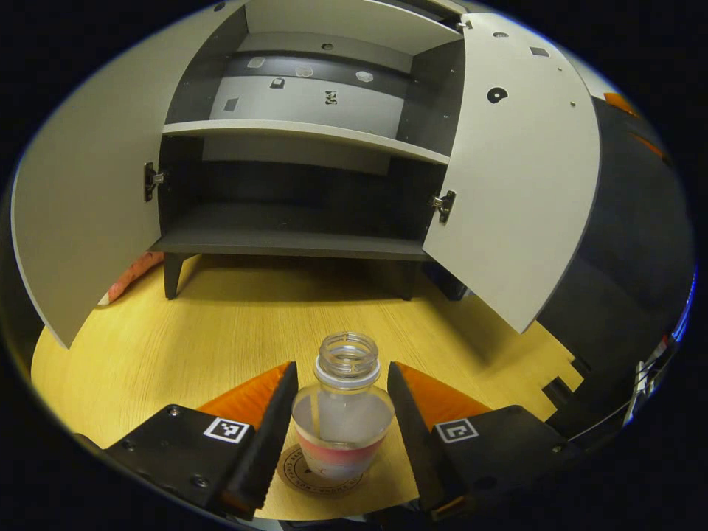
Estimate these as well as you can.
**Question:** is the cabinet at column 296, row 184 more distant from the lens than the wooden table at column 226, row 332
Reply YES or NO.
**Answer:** YES

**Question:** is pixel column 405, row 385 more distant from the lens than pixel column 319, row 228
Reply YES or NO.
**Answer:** NO

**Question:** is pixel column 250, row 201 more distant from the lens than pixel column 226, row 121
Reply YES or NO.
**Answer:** YES

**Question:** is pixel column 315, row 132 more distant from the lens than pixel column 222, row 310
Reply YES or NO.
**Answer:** NO

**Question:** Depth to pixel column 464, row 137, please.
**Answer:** 0.290 meters

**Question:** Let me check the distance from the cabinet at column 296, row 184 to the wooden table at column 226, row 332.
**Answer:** 0.377 meters

